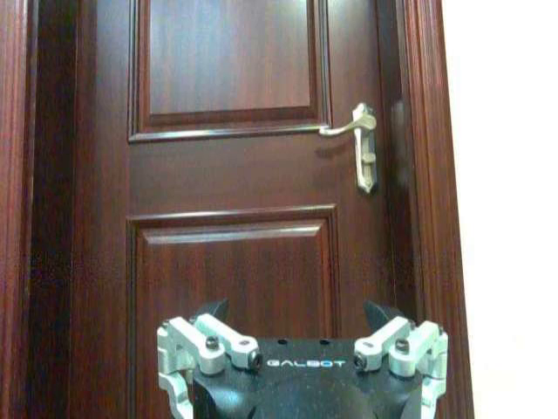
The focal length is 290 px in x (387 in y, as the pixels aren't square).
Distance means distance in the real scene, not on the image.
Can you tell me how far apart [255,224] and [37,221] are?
0.412 m

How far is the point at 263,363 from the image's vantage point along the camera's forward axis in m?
0.133

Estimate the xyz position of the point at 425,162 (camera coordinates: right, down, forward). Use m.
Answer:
(0.258, -0.068, 0.511)

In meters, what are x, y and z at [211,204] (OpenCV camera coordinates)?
(-0.159, -0.014, 0.618)

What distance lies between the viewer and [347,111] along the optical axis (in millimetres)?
635

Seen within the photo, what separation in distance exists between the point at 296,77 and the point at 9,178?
0.574 meters

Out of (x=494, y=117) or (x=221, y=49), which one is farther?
(x=221, y=49)

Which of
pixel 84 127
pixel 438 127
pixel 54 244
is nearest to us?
pixel 438 127

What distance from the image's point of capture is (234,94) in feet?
2.096

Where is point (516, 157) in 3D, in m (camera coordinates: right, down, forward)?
(0.439, -0.078, 0.529)

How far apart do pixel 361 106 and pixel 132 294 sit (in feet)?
1.930

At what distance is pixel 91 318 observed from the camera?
1.955ft

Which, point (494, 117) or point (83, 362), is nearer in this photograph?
point (494, 117)

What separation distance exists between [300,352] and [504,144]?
1.925 feet

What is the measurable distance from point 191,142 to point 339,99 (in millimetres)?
341

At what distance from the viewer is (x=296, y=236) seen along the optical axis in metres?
0.617

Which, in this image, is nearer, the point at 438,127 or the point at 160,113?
the point at 438,127

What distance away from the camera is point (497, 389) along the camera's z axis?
49.8 centimetres

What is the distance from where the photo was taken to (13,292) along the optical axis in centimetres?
48.9

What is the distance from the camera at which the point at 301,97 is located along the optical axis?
63.8cm

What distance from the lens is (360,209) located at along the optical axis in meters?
0.619

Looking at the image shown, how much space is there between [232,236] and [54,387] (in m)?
0.408

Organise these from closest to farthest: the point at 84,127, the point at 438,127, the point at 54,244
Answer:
1. the point at 438,127
2. the point at 54,244
3. the point at 84,127
